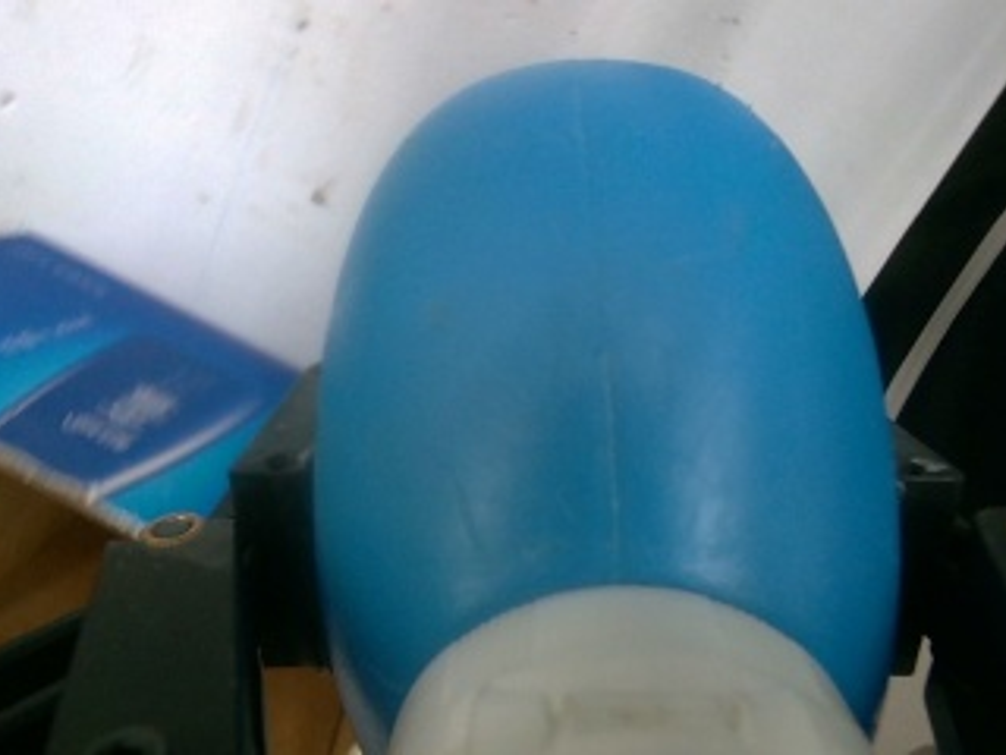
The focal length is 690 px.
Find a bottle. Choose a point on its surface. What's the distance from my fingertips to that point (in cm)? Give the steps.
Where the fingertips would meet: at (552, 423), depth ≈ 11.4 cm
Bottle: at (598, 316), depth ≈ 6.8 cm
Forward = object depth − fingertip depth = 6.8 − 11.4 = -4.6 cm
Right of the fingertips ≈ 0.1 cm
Down from the fingertips ≈ -1.4 cm
Straight-line distance = √(forward² + right² + down²) = √((-4.6)² + 0.1² + (-1.4)²) = 4.8 cm
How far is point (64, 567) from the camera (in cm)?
29.2
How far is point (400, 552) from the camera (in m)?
0.065
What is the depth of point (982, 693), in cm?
6.7
